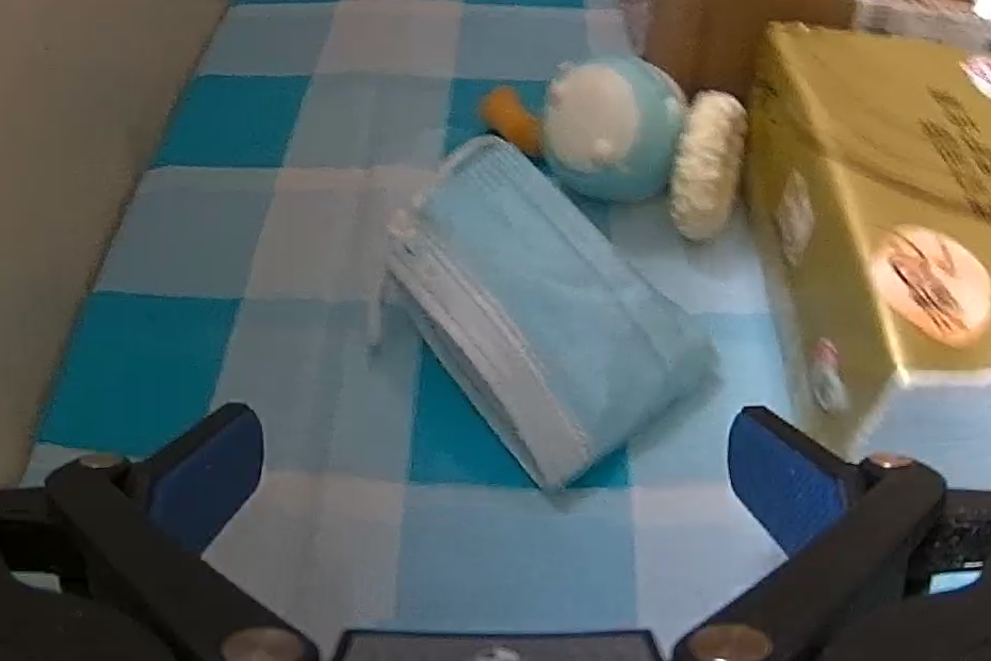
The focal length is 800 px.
In the real world, how wide is the round blue plush toy in centimeters? Number only.
4.1
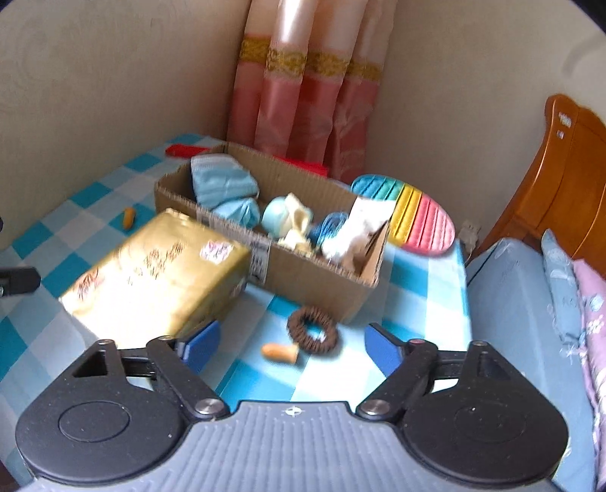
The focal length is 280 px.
In the real world, how wide is the brown scrunchie in centimeters? Number only.
4.8
